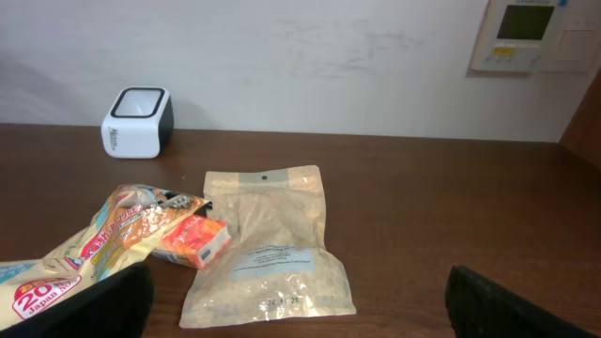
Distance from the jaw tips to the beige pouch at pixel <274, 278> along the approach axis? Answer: 12.8 centimeters.
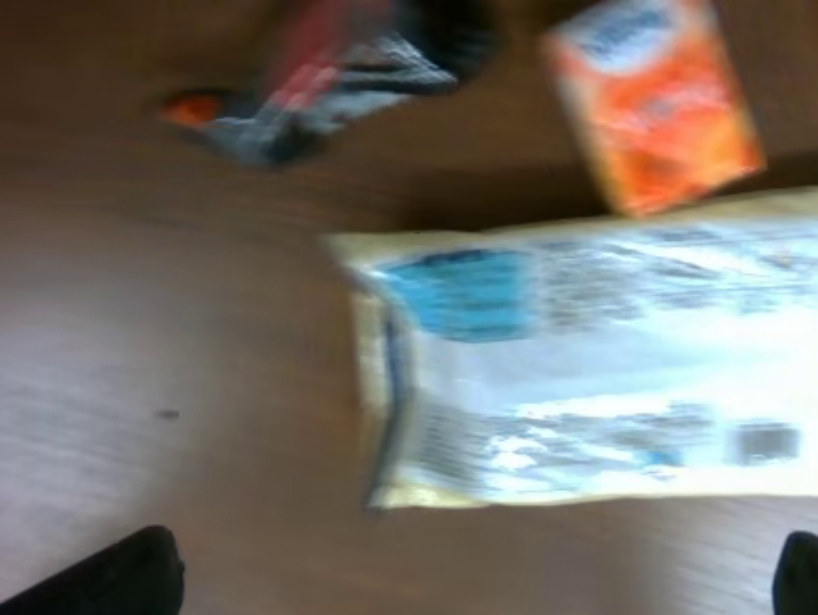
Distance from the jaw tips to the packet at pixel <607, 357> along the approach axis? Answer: 15.1 centimeters.
